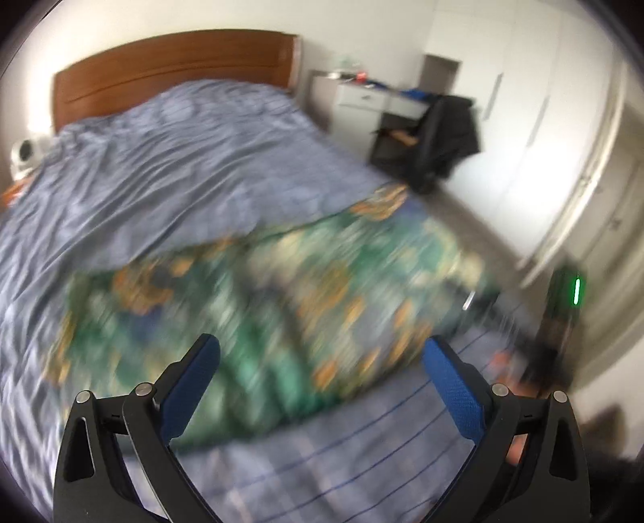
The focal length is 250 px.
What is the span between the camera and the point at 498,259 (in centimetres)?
155.4

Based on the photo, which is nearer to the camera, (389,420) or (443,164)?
(389,420)

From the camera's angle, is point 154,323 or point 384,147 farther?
point 384,147

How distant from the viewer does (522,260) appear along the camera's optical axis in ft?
5.08

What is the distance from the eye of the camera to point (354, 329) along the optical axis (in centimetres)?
28.4

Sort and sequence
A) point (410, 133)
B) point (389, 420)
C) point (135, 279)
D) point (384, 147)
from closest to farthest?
point (389, 420), point (135, 279), point (410, 133), point (384, 147)

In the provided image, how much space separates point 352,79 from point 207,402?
79.27 inches

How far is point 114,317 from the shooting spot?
9.30 inches

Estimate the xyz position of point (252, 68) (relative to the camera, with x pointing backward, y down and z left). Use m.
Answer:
(-1.206, -1.293, 0.443)

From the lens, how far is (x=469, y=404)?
0.06 m

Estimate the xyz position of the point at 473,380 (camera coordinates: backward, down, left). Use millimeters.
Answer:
(-70, 41, -55)

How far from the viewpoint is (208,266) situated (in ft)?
1.03

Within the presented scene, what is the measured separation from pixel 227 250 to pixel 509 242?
7.062 feet

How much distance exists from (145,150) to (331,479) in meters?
1.09

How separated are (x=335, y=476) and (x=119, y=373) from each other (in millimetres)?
262

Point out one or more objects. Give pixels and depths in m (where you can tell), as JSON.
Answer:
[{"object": "wooden headboard", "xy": [173, 64]}, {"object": "blue striped bed cover", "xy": [161, 161], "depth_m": 0.648}, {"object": "white nightstand", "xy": [362, 96], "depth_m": 1.377}]

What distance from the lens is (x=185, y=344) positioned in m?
0.24

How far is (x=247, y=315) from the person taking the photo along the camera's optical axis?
0.896 feet
